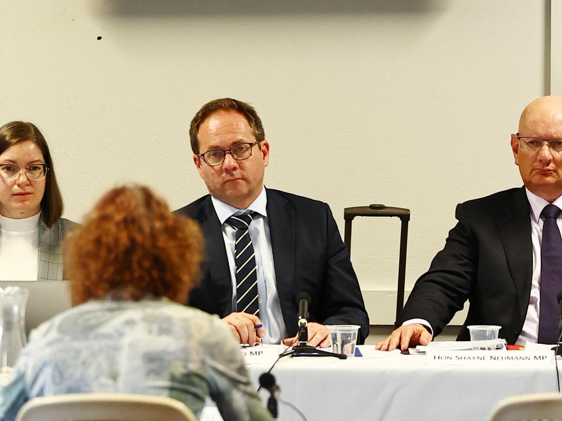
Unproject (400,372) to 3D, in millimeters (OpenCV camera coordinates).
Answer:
(304, 414, 3934)

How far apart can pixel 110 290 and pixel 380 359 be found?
148 centimetres

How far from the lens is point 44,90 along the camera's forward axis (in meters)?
7.45

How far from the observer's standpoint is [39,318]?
4.27 metres

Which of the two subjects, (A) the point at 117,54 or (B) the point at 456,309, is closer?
(B) the point at 456,309

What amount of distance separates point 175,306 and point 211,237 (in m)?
2.70

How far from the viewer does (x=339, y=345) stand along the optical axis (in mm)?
4315

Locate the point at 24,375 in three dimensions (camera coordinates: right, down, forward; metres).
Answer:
(-0.46, 0.30, 2.77)

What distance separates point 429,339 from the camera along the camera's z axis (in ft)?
15.5

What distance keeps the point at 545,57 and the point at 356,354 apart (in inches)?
136

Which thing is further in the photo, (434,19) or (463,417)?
(434,19)

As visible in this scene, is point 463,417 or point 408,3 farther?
point 408,3

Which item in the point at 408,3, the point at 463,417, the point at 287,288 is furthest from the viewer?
the point at 408,3

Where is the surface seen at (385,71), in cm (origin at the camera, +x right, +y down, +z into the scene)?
(50, -67, 745)

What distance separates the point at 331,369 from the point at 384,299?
357 centimetres

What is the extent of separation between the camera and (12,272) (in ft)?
18.8

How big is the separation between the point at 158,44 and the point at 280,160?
2.68 feet

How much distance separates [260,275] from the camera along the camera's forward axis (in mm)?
5484

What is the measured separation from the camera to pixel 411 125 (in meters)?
7.47

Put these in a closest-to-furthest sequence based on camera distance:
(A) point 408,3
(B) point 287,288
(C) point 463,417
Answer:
(C) point 463,417, (B) point 287,288, (A) point 408,3

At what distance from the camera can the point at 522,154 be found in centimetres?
585

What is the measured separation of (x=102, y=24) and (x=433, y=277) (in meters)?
2.51

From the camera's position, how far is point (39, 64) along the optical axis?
7455 millimetres
